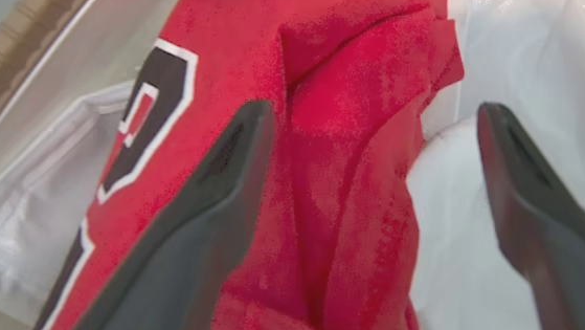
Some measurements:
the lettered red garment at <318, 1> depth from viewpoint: 158 mm
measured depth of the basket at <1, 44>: 160 mm
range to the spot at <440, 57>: 170 mm
